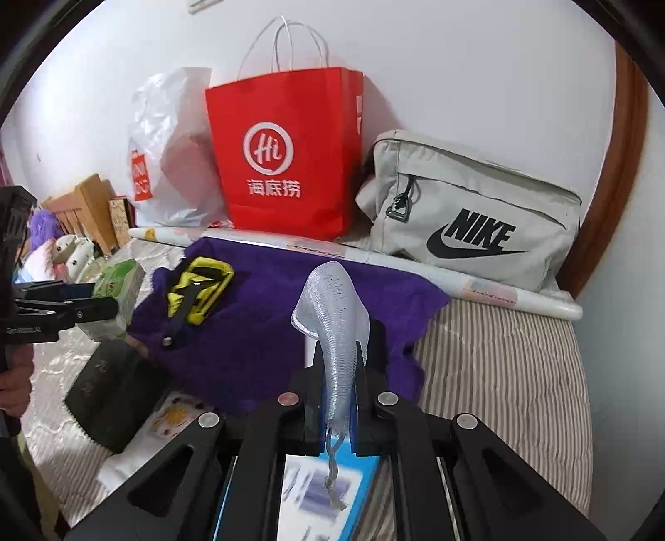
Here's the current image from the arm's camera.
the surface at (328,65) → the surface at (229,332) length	43cm
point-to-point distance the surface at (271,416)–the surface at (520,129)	49cm
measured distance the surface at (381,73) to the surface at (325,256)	31cm
